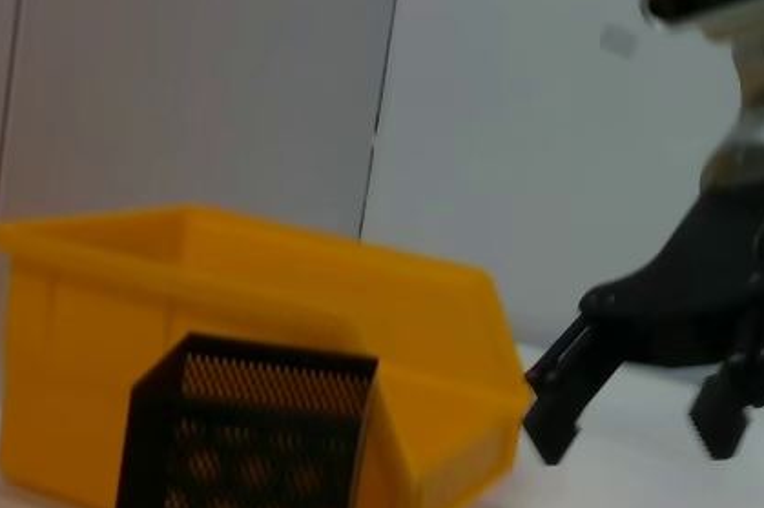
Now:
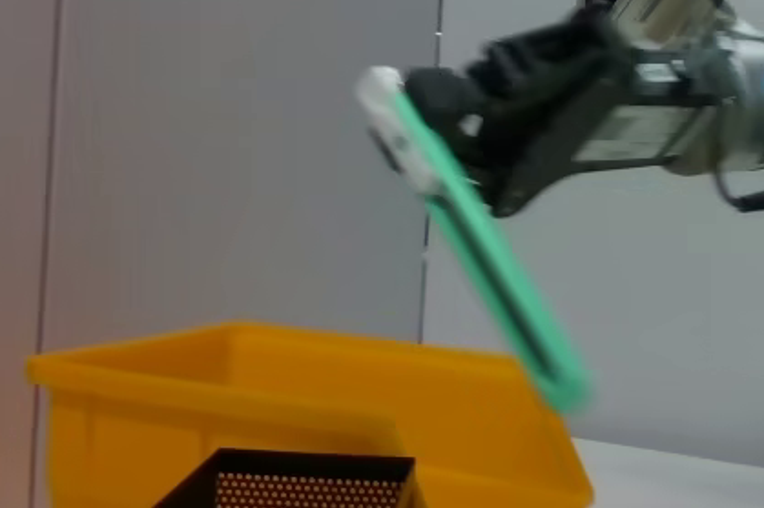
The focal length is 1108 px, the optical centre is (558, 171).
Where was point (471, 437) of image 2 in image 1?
[419, 337]
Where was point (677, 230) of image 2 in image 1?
[624, 151]
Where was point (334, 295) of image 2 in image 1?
[283, 184]
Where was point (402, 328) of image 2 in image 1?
[345, 221]
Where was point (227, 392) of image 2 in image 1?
[194, 277]
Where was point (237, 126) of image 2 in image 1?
[202, 7]
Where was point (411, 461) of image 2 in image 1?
[375, 360]
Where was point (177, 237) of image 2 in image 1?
[135, 114]
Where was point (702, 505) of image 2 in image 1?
[624, 414]
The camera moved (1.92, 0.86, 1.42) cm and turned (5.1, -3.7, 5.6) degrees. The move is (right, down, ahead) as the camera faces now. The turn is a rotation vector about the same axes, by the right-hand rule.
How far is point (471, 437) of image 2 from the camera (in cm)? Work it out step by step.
Same point in image 1: (419, 337)
Lens distortion: small
With the camera's turn undone = (419, 337) rotated by (-5.1, 3.7, -5.6) degrees = (511, 448)
Parallax in x = 511 - 471 = 40 px
Pixels from centre = 511 - 558 = -47 px
Depth = (focal length * move right - pixels from centre * move ahead) / parallax = (1108 * 1.92 - (-47) * 1.42) / 40 = (2127.36 - (-66.74)) / 40 = 2194.1 / 40 = 54.9 cm
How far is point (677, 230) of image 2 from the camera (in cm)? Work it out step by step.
Same point in image 1: (624, 151)
Lens distortion: small
With the camera's turn undone = (624, 151) rotated by (-5.1, 3.7, -5.6) degrees = (699, 240)
Parallax in x = 699 - 677 = 22 px
Pixels from centre = 699 - 558 = 141 px
Depth = (focal length * move right - pixels from centre * move ahead) / parallax = (1108 * 1.92 - 141 * 1.42) / 22 = (2127.36 - 200.22) / 22 = 1927.14 / 22 = 87.6 cm
